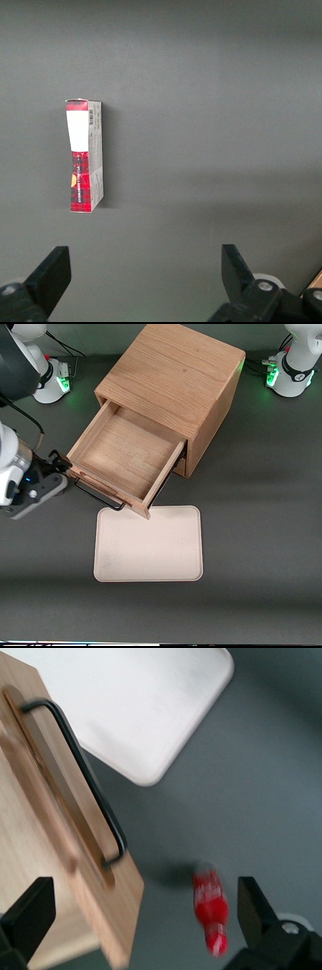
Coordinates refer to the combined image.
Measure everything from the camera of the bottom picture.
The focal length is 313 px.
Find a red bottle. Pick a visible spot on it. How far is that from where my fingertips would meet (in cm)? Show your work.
Where the fingertips would meet: pixel (142, 883), depth ≈ 15.5 cm
Red bottle: pixel (211, 916), depth ≈ 43.6 cm
Ahead = object depth - fingertip depth = 43.6 - 15.5 = 28.1 cm
Right of the fingertips ≈ 7.9 cm
Down from the fingertips ≈ 14.5 cm
Straight-line distance = sqrt(ahead^2 + right^2 + down^2) = sqrt(28.1^2 + 7.9^2 + 14.5^2) = 32.6 cm
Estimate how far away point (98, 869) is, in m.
0.279
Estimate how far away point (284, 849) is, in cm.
56.6
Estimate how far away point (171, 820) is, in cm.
56.5
